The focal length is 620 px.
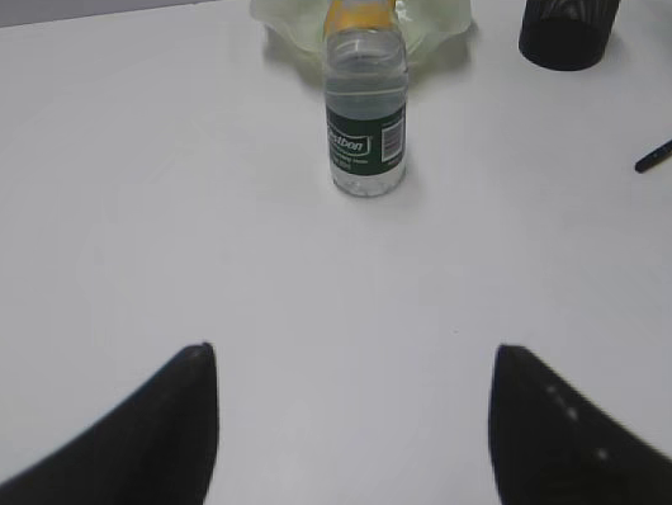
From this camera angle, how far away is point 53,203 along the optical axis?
1.606ft

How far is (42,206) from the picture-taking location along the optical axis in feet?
1.60

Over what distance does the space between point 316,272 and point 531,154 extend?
205mm

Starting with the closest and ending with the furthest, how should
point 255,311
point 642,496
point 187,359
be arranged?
point 642,496 → point 187,359 → point 255,311

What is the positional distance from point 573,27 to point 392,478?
413mm

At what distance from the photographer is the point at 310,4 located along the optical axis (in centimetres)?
63.1

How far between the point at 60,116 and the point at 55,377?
267mm

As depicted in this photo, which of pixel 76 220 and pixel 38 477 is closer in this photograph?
pixel 38 477

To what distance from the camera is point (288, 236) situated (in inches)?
18.02

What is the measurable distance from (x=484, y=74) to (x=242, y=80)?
22.5 centimetres

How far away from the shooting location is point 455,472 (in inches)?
13.68

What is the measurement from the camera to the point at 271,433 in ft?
1.20

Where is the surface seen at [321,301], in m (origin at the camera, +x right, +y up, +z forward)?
(-0.010, -0.033, 0.421)

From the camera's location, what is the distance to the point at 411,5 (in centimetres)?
63.0

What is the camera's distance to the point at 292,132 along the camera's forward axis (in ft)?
1.74

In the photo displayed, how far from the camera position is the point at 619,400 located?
36.9cm

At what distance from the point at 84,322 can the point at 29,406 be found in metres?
0.06

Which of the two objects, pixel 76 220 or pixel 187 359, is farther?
pixel 76 220

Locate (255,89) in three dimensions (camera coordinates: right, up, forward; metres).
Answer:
(-0.074, 0.150, 0.569)

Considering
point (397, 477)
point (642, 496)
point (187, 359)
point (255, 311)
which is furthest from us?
point (255, 311)

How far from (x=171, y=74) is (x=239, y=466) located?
38.6 centimetres

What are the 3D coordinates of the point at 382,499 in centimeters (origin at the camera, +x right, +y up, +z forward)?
(2.5, -13.1, 34.1)
